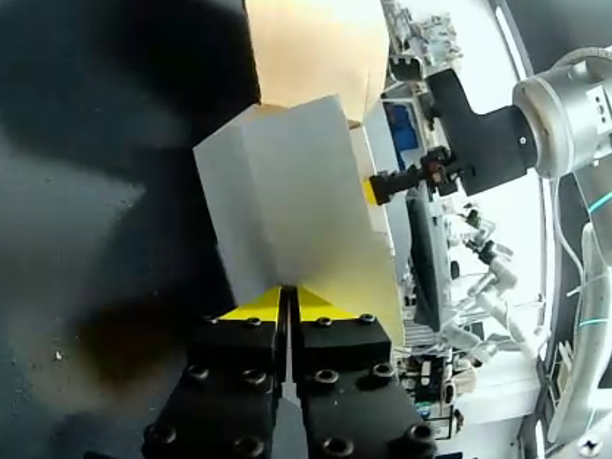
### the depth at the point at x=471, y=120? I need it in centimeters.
21.8 cm

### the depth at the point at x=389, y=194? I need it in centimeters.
27.3 cm

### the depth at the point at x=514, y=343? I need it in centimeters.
124.9 cm

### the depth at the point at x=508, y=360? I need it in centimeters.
421.3 cm

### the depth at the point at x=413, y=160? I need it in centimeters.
427.1 cm

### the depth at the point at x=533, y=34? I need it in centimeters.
291.8 cm

